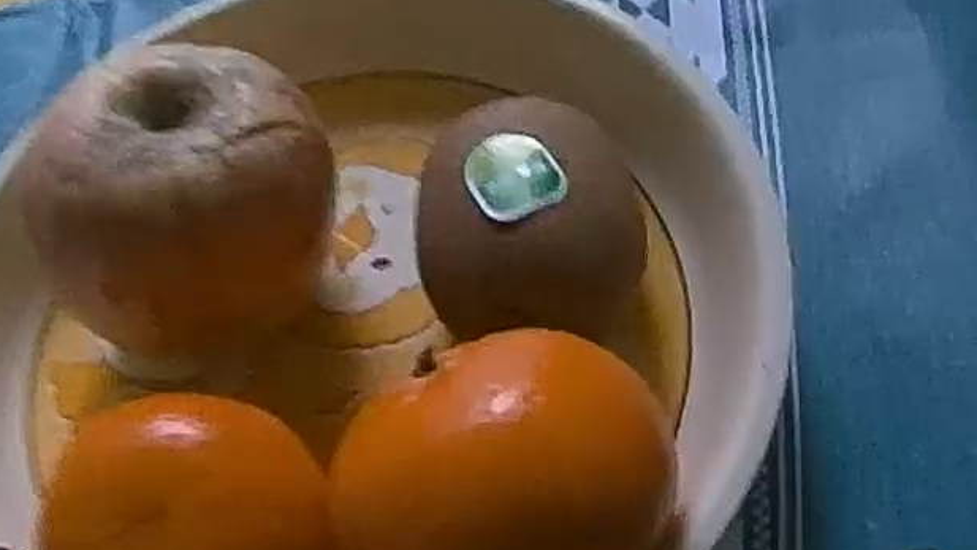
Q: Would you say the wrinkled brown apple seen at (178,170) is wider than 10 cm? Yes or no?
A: No
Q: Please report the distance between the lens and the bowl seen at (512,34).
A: 24.5 cm
